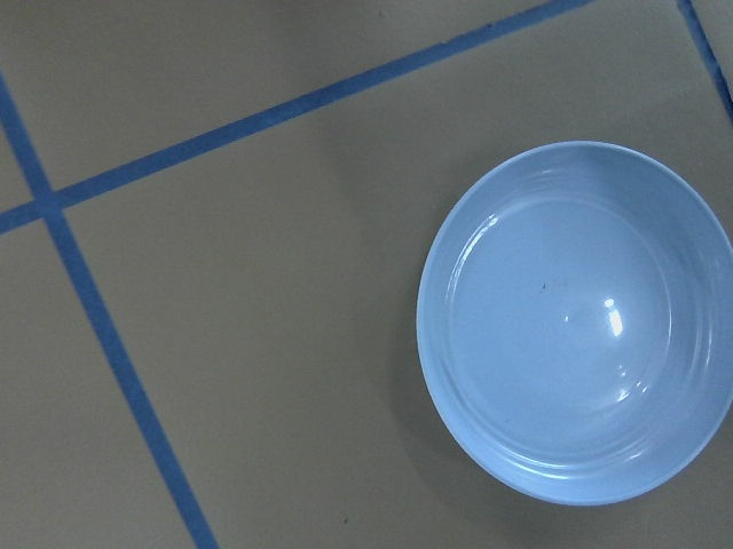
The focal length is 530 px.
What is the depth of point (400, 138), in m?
0.296
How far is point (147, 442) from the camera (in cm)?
26.4
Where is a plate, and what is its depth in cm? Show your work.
Location: (576, 296)
Edges: (574, 142), (574, 503)
Apparent span = 503 - 142 = 361 px
True span ≈ 19.6 cm
Depth = focal length * true span / apparent span = 530 * 19.6 / 361 = 28.8 cm
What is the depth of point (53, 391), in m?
0.257
